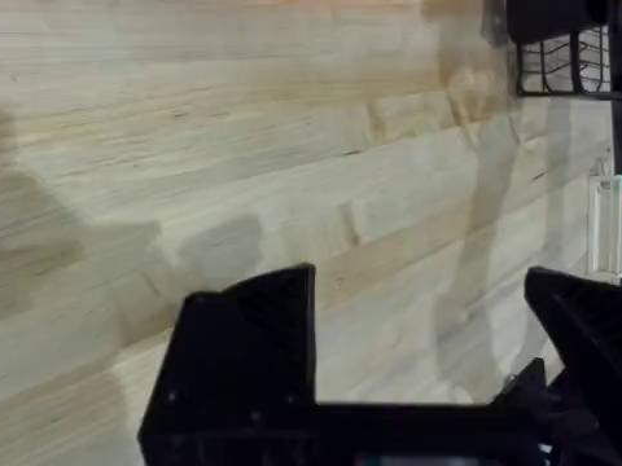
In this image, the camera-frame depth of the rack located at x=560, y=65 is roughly 75.5 cm.
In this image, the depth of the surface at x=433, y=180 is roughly 54.7 cm.
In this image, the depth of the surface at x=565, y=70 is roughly 77.4 cm.
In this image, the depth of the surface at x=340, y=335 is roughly 45.6 cm.
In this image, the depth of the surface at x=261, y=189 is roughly 39.1 cm.
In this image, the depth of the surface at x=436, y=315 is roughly 56.1 cm.
